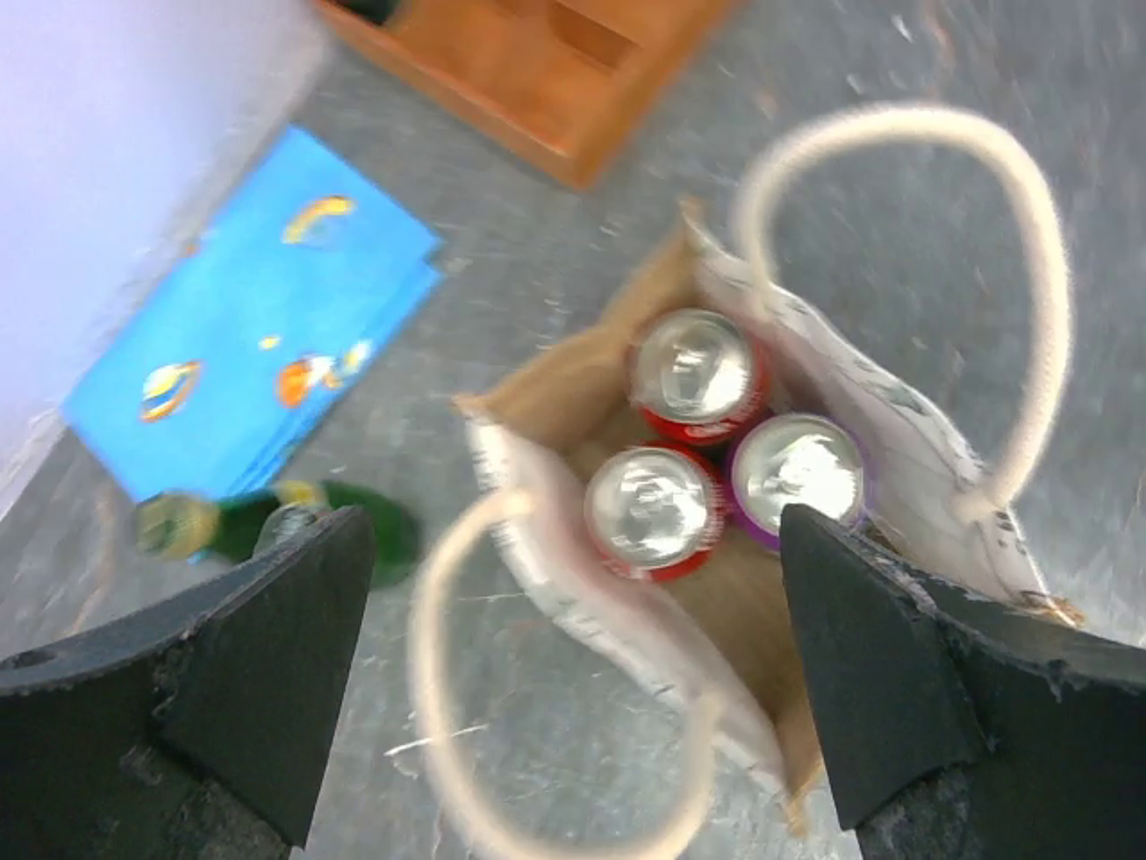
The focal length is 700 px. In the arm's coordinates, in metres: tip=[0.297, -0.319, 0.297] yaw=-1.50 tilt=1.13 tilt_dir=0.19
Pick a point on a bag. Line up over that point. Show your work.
Bag: pixel (550, 407)
Going straight down, the gripper lands at: (670, 560)
Offset right in the picture ≈ -0.057 m
Offset up in the picture ≈ 0.075 m
Picture right, in the arm's axes = (cos(yaw), sin(yaw)) = (cos(-1.50), sin(-1.50)) = (0.071, -0.997)
Picture up, in the arm's axes = (-sin(yaw), cos(yaw)) = (0.997, 0.071)
Move = offset right × picture right + offset up × picture up = -0.057 × (0.071, -0.997) + 0.075 × (0.997, 0.071) = (0.071, 0.062) m
Target = tip + move = (0.297, -0.319) + (0.071, 0.062) = (0.368, -0.257) m
Length of the move = √(0.071² + 0.062²) = 0.094 m
Lined up to begin with (within 0.02 m)? 0.094 ≥ 0.02, so no
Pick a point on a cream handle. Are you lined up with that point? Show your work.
Cream handle: pixel (487, 832)
Going straight down, the gripper lands at: (670, 560)
Offset right in the picture ≈ -0.041 m
Offset up in the picture ≈ -0.081 m
Picture right, in the arm's axes = (cos(yaw), sin(yaw)) = (cos(-1.50), sin(-1.50)) = (0.071, -0.997)
Picture up, in the arm's axes = (-sin(yaw), cos(yaw)) = (0.997, 0.071)
Move = offset right × picture right + offset up × picture up = -0.041 × (0.071, -0.997) + (-0.081) × (0.997, 0.071) = (-0.084, 0.035) m
Target = tip + move = (0.297, -0.319) + (-0.084, 0.035) = (0.213, -0.284) m
Length of the move = √((-0.084)² + 0.035²) = 0.091 m
Lined up (within 0.02 m)? 0.091 ≥ 0.02, so no
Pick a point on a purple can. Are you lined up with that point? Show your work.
Purple can: pixel (797, 457)
Going straight down, the gripper lands at: (670, 560)
Offset right in the picture ≈ 0.057 m
Offset up in the picture ≈ 0.043 m
Picture right, in the arm's axes = (cos(yaw), sin(yaw)) = (cos(-1.50), sin(-1.50)) = (0.071, -0.997)
Picture up, in the arm's axes = (-sin(yaw), cos(yaw)) = (0.997, 0.071)
Move = offset right × picture right + offset up × picture up = 0.057 × (0.071, -0.997) + 0.043 × (0.997, 0.071) = (0.047, -0.054) m
Target = tip + move = (0.297, -0.319) + (0.047, -0.054) = (0.344, -0.373) m
Length of the move = √(0.047² + (-0.054)²) = 0.072 m
Lined up (within 0.02 m)? 0.072 ≥ 0.02, so no
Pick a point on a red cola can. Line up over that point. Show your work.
Red cola can: pixel (699, 371)
Going straight down, the gripper lands at: (670, 560)
Offset right in the picture ≈ 0.017 m
Offset up in the picture ≈ 0.084 m
Picture right, in the arm's axes = (cos(yaw), sin(yaw)) = (cos(-1.50), sin(-1.50)) = (0.071, -0.997)
Picture up, in the arm's axes = (-sin(yaw), cos(yaw)) = (0.997, 0.071)
Move = offset right × picture right + offset up × picture up = 0.017 × (0.071, -0.997) + 0.084 × (0.997, 0.071) = (0.085, -0.011) m
Target = tip + move = (0.297, -0.319) + (0.085, -0.011) = (0.382, -0.330) m
Length of the move = √(0.085² + (-0.011)²) = 0.086 m
Lined up to begin with (within 0.02 m)? 0.086 ≥ 0.02, so no
